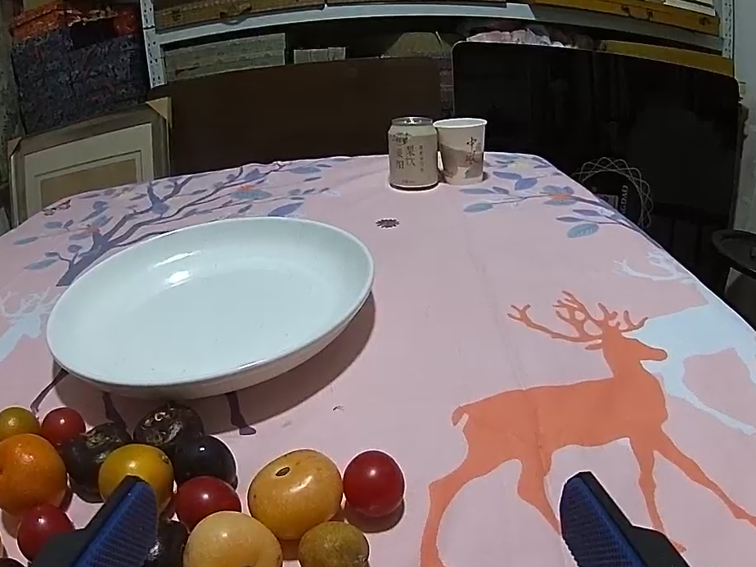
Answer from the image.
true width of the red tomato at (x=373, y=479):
27 mm.
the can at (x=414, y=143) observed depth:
612 mm.
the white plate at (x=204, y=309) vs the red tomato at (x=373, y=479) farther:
The white plate.
